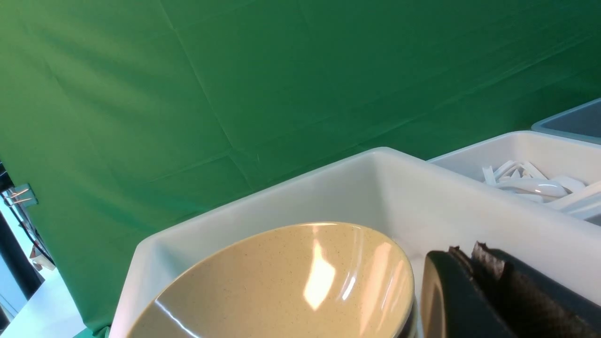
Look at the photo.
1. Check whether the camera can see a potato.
nope
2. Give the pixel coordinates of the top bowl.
(281, 282)
